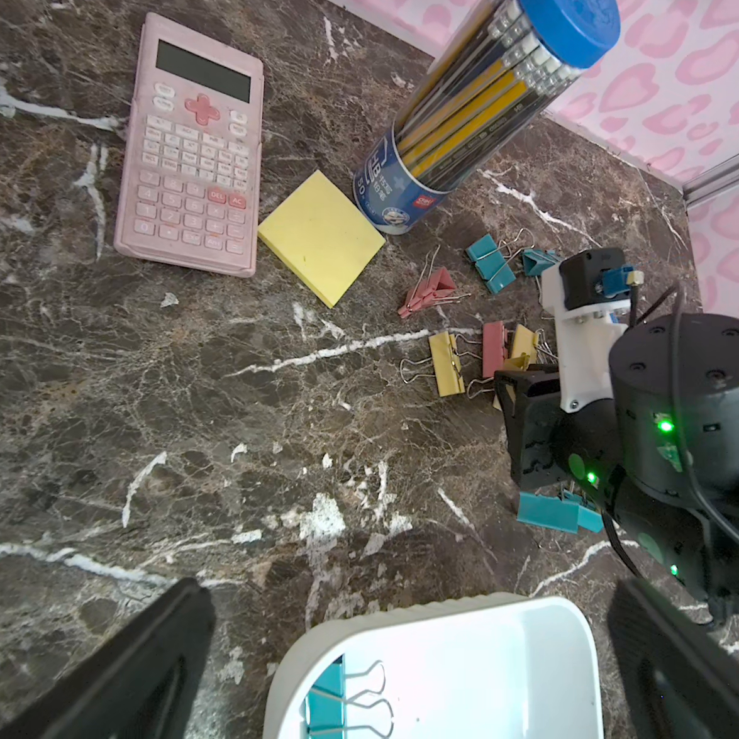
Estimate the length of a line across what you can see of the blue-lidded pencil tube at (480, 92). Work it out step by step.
True span ≈ 6.2 cm
Edges: (444, 52), (516, 132)
Span in the image = √((516 − 444)² + (132 − 52)²) = 108 px
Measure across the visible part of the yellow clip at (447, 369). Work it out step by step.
True span ≈ 5.0 cm
Edges: (440, 333), (452, 394)
Span in the image = √((452 − 440)² + (394 − 333)²) = 62 px
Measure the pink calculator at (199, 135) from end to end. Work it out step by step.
True span ≈ 16.4 cm
Edges: (183, 265), (212, 39)
Span in the image = √((212 − 183)² + (265 − 39)²) = 228 px
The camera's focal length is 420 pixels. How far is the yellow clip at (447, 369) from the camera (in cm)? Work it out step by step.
Distance from the camera = focal length × true span ÷ span in the image = 420 × 5.0 ÷ 62 = 33.9 cm
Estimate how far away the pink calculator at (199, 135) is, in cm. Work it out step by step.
Distance from the camera = focal length × true span ÷ span in the image = 420 × 16.4 ÷ 228 = 30.2 cm
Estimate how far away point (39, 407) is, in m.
0.23
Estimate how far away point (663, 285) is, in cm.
62.0
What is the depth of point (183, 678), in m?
0.08
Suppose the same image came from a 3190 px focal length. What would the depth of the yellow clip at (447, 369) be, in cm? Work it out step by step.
Distance from the camera = focal length × true span ÷ span in the image = 3190 × 5.0 ÷ 62 = 257.3 cm
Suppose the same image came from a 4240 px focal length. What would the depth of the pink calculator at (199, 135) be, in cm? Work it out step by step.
Distance from the camera = focal length × true span ÷ span in the image = 4240 × 16.4 ÷ 228 = 305.0 cm
